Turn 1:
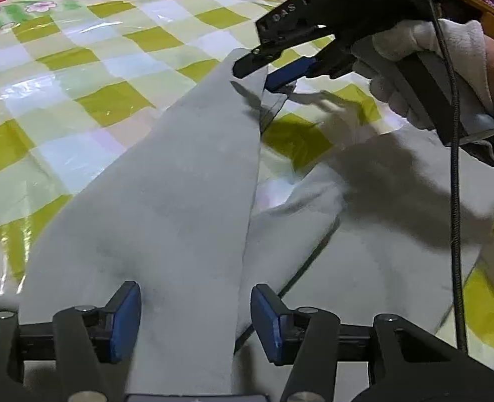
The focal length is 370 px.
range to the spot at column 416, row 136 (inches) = 14.8
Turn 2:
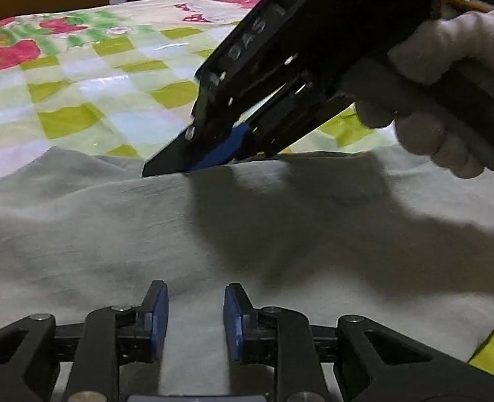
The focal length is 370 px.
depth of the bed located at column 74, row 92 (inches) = 13.3
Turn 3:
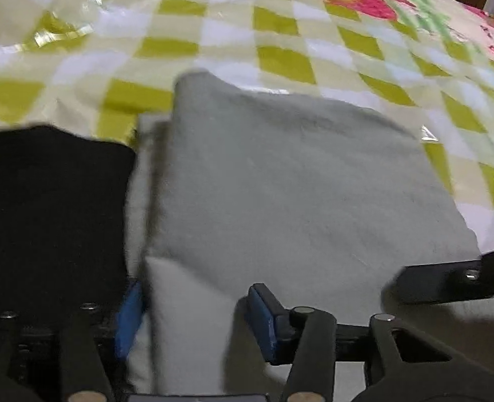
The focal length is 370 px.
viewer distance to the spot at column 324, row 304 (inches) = 6.4
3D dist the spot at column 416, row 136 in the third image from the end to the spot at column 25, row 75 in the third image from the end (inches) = 16.2
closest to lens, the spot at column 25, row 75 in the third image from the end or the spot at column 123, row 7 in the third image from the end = spot at column 25, row 75 in the third image from the end
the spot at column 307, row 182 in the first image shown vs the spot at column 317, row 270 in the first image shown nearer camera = spot at column 317, row 270 in the first image shown
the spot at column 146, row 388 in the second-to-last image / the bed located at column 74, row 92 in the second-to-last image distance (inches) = 12.5
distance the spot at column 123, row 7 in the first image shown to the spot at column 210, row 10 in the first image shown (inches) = 4.9
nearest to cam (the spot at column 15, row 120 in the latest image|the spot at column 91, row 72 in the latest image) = spot at column 15, row 120 in the latest image
